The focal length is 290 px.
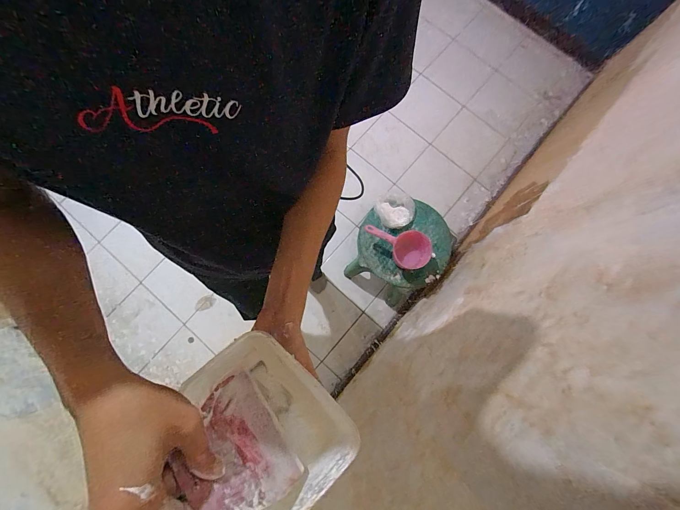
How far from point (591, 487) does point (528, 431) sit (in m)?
0.09

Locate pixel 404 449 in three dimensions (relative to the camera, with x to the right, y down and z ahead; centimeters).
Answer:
(12.0, 36.5, 54.5)

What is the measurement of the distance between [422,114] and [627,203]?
1.33m

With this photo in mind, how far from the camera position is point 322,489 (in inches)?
11.40

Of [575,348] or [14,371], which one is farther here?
[14,371]

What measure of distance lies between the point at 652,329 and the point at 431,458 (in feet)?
1.07

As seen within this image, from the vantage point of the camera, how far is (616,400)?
0.28 m

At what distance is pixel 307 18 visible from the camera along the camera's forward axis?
1.125 feet

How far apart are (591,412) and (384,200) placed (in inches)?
39.70

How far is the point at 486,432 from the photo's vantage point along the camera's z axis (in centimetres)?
38.2

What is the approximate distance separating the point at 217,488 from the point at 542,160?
5.131 feet

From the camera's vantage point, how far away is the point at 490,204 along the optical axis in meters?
1.44

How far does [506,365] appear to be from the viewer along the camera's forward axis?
457 millimetres

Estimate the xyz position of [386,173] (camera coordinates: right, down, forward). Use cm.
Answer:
(24.6, -42.9, 152.8)

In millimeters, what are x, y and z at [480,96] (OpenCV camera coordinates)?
(814, -918, 1688)

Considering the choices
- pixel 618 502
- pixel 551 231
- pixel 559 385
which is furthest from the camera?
pixel 551 231

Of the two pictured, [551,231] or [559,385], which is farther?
[551,231]

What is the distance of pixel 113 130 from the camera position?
34.1 centimetres

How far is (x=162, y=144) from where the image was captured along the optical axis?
371mm

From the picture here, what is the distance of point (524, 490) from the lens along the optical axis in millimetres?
289

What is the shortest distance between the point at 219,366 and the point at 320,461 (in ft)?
0.51

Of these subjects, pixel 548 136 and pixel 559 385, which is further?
pixel 548 136

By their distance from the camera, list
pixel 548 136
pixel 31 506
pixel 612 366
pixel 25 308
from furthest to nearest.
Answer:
1. pixel 548 136
2. pixel 31 506
3. pixel 612 366
4. pixel 25 308
